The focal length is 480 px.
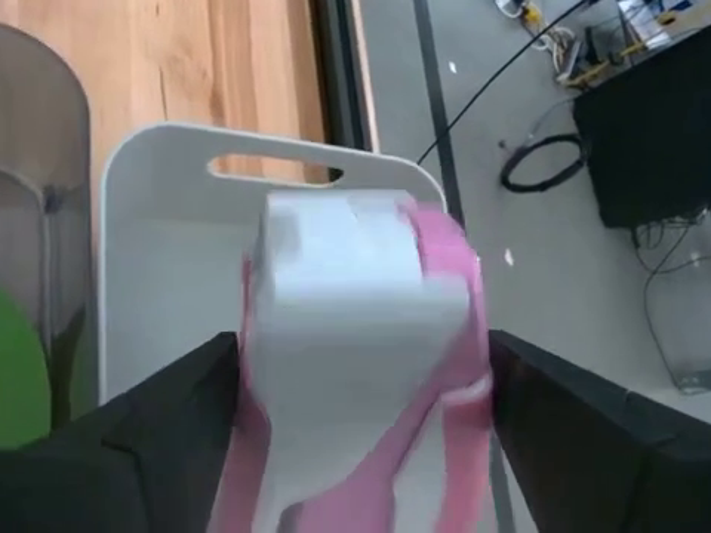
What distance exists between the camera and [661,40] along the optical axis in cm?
216.8

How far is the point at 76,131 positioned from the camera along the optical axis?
13.6 cm

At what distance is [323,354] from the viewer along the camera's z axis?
84 mm

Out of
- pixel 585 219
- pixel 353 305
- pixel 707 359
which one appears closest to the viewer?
pixel 353 305

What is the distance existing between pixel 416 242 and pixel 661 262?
2.461 metres

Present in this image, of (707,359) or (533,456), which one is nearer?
(533,456)

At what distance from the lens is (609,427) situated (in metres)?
0.069

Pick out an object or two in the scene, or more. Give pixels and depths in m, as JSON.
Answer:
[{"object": "pink-and-white stapler", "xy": [359, 320], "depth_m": 0.084}, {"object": "white bin", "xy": [145, 222], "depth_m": 0.198}]

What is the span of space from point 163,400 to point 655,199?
214.1 centimetres

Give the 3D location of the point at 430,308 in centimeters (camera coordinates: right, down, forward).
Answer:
(1.3, 0.7, 8.5)

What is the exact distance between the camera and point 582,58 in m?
2.199

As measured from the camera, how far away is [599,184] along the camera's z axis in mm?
2012

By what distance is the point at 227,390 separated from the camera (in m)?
0.089

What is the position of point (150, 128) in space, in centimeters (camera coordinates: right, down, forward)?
(-6.2, -4.2, 14.2)

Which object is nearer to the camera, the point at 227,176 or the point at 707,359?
the point at 227,176

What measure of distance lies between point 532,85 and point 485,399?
2092mm

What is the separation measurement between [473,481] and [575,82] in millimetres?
2342

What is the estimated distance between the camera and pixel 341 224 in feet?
0.304
